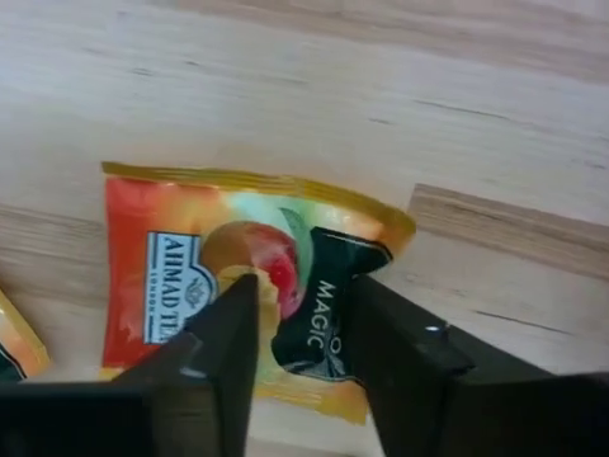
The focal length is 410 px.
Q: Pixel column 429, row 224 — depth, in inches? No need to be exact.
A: 4 inches or so.
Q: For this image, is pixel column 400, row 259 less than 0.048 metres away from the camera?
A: no
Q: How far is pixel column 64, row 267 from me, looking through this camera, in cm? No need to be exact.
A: It's 11 centimetres away.
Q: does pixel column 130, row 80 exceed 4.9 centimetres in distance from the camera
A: yes
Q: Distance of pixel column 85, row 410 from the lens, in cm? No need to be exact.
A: The camera is 3 centimetres from pixel column 85, row 410.
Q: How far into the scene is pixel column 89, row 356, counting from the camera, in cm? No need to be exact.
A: About 11 centimetres.
